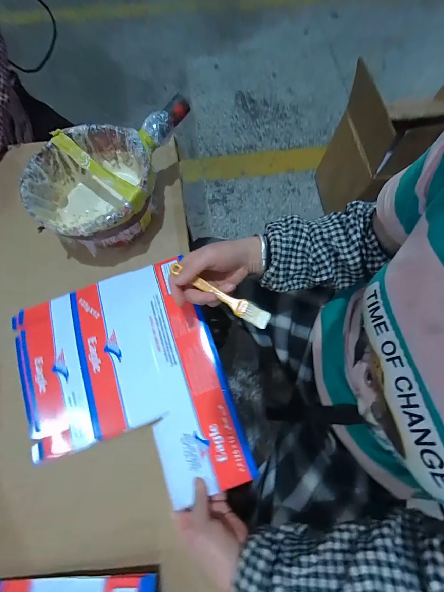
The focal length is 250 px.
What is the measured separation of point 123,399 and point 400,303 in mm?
360

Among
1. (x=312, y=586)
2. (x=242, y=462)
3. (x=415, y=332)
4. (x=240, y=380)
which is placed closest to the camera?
(x=415, y=332)

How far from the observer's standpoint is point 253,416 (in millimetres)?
1069

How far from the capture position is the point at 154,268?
419mm

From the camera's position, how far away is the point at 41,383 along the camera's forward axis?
38.2 centimetres

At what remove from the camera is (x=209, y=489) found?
1.053 feet

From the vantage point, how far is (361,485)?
0.349 m

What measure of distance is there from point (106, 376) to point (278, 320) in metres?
0.305

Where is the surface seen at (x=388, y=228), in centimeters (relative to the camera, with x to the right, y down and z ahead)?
(18.6, -7.5, 27.5)

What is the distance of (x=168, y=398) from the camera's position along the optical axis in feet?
1.163

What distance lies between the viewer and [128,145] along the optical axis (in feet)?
1.351

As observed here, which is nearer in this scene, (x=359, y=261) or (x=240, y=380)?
(x=359, y=261)

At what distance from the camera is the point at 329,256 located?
13.56 inches

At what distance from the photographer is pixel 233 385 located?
1.082 m

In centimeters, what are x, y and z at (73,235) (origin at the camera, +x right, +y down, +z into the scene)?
(-21.7, -8.9, 36.2)

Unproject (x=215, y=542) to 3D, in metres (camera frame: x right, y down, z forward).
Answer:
(-0.007, 0.267, 0.268)

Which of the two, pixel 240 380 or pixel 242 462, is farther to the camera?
pixel 240 380

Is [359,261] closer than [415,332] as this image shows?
No

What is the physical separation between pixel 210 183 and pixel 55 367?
123.3 centimetres

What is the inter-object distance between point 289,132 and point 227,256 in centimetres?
153.7

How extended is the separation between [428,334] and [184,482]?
32.9 cm

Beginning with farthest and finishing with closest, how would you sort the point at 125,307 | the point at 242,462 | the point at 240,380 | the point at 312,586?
the point at 240,380 > the point at 125,307 > the point at 242,462 > the point at 312,586

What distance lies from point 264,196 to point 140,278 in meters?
1.118
